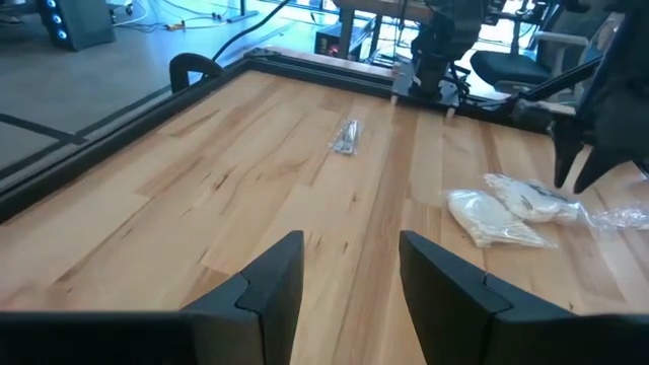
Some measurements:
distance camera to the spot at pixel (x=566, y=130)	14.8 inches
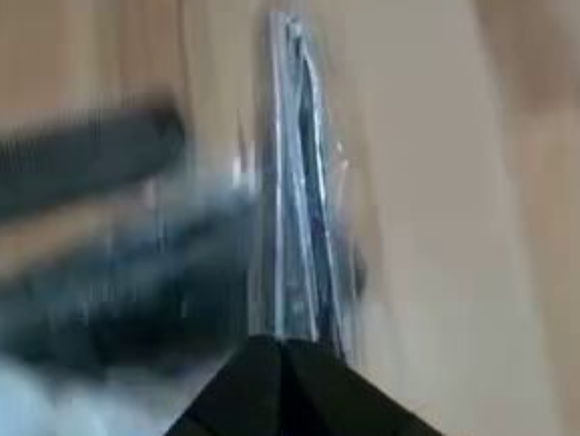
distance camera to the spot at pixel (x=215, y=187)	8.0 inches
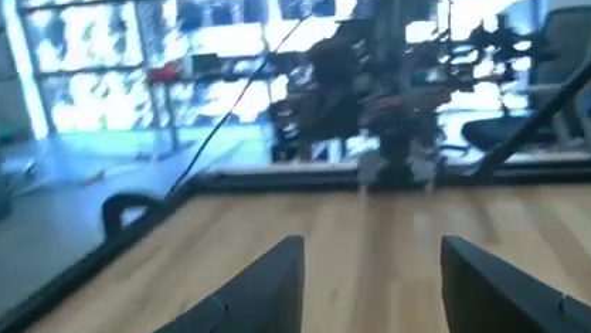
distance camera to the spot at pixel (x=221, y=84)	176.6 inches
